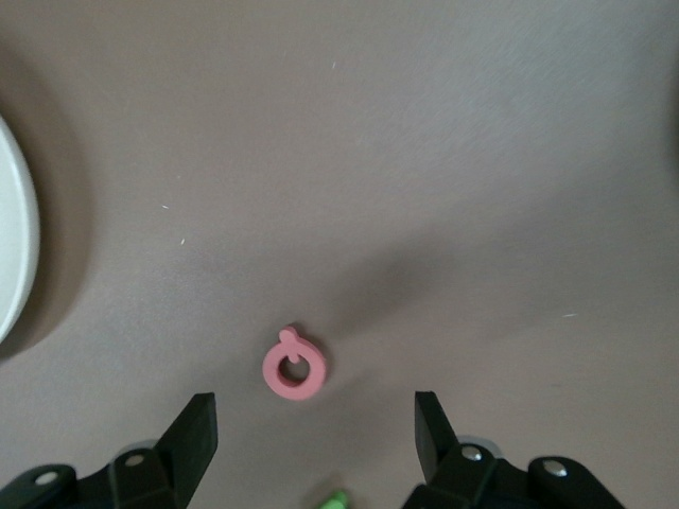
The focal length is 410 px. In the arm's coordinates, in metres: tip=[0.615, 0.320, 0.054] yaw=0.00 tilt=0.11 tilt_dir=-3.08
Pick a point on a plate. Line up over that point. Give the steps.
Plate: pixel (19, 225)
Going straight down, the gripper lands at: (331, 355)
Gap right in the image ≈ -0.153 m
Gap up in the image ≈ 0.072 m
Image right, in the arm's axes = (cos(yaw), sin(yaw)) = (cos(0.00), sin(0.00)) = (1.000, 0.000)
Image up, in the arm's axes = (-sin(yaw), cos(yaw)) = (0.000, 1.000)
Move = gap right × image right + gap up × image up = -0.153 × (1.000, 0.000) + 0.072 × (0.000, 1.000) = (-0.153, 0.072) m
Target = tip + move = (0.615, 0.320) + (-0.153, 0.072) = (0.462, 0.392) m
Distance to move = √((-0.153)² + 0.072²) = 0.169 m
Lined up to begin with (within 0.02 m)? 0.169 ≥ 0.02, so no
